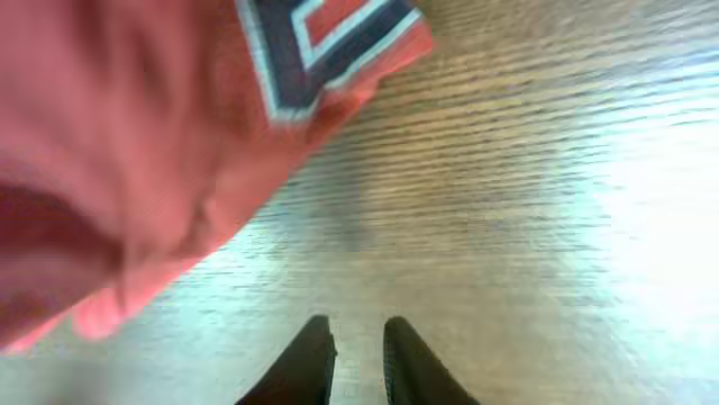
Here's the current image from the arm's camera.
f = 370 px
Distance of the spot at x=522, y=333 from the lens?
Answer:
114 mm.
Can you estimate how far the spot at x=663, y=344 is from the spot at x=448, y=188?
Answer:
78 mm.
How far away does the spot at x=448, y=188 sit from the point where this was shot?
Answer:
96 mm.
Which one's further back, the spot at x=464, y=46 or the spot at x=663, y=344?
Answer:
The spot at x=663, y=344.
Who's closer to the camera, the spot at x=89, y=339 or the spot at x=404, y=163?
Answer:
The spot at x=404, y=163.
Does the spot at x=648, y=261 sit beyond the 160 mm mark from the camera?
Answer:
No.
